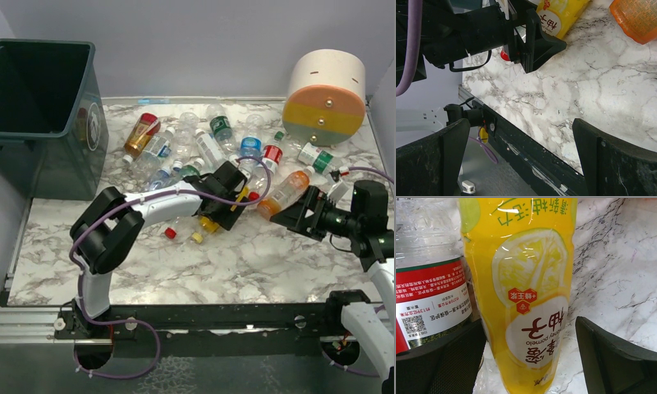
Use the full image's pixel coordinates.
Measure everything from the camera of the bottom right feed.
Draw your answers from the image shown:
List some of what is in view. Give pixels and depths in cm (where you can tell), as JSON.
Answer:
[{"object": "clear bottle", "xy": [410, 238]}, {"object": "yellow bottle", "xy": [529, 280], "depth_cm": 8.5}]

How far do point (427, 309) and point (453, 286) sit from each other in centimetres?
2.0

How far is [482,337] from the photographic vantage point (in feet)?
0.449

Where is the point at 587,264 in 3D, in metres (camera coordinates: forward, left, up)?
(0.147, -0.052, 0.027)

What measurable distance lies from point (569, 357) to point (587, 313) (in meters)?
0.054

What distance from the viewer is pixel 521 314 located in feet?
0.305

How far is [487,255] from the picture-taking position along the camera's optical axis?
82mm

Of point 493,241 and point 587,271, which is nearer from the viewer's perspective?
point 493,241

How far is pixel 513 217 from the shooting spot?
0.246 feet

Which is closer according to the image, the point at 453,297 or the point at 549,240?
the point at 549,240

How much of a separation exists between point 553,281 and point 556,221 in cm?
2.8

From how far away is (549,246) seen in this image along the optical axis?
0.081m

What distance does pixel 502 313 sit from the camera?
0.094m

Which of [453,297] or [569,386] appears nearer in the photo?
[453,297]

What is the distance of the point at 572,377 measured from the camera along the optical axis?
0.189 meters

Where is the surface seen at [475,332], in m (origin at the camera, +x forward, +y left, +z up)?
(0.121, 0.034, -0.024)

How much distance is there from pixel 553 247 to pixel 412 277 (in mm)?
79

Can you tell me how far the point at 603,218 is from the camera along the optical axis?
134 mm
